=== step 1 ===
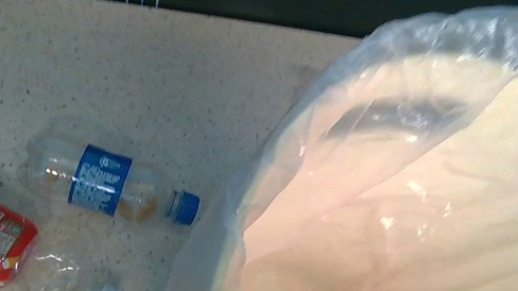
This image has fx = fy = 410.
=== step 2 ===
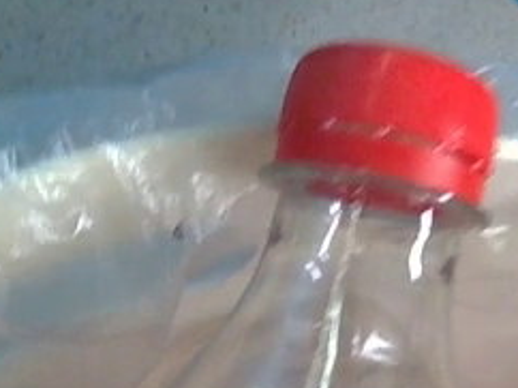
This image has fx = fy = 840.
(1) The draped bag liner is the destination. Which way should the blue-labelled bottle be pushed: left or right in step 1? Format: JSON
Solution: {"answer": "right"}
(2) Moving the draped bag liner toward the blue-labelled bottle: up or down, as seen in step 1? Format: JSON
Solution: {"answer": "up"}
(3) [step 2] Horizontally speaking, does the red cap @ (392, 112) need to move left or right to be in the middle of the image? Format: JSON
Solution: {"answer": "left"}
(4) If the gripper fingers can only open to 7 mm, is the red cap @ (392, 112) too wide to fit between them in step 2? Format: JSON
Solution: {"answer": true}
